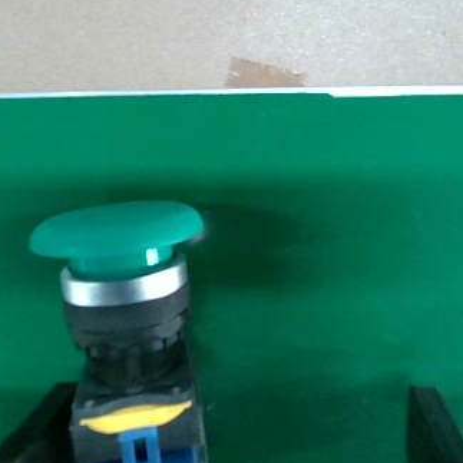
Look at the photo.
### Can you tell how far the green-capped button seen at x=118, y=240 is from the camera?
Looks like 12.6 centimeters.

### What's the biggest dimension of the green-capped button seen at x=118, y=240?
It comes to about 3.8 centimeters.

